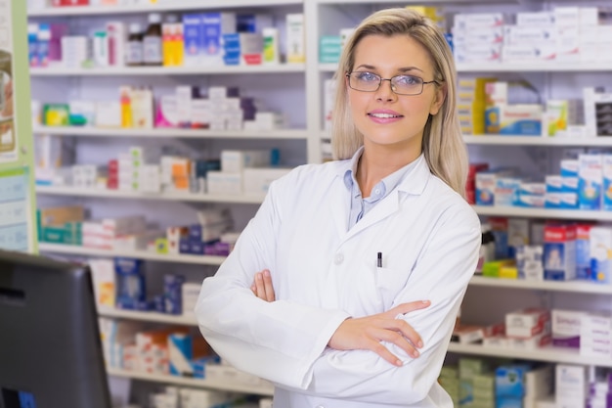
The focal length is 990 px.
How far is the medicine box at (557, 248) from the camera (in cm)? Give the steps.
Endpoints: (559, 223), (559, 280)
True size ≈ 23.3 cm
Apparent size = 280 - 223 = 57 px
Depth = focal length * true size / apparent size = 990 * 23.3 / 57 = 404.7 cm
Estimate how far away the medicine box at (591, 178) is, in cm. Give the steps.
Endpoints: (590, 154), (590, 209)
True size ≈ 22.2 cm
Apparent size = 209 - 154 = 55 px
Depth = focal length * true size / apparent size = 990 * 22.2 / 55 = 399.6 cm
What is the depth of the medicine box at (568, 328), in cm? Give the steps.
Endpoints: (568, 310), (568, 347)
True size ≈ 15.2 cm
Apparent size = 347 - 310 = 37 px
Depth = focal length * true size / apparent size = 990 * 15.2 / 37 = 406.7 cm
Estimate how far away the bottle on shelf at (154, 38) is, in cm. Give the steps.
Endpoints: (153, 13), (153, 64)
True size ≈ 25.4 cm
Apparent size = 64 - 13 = 51 px
Depth = focal length * true size / apparent size = 990 * 25.4 / 51 = 493.1 cm
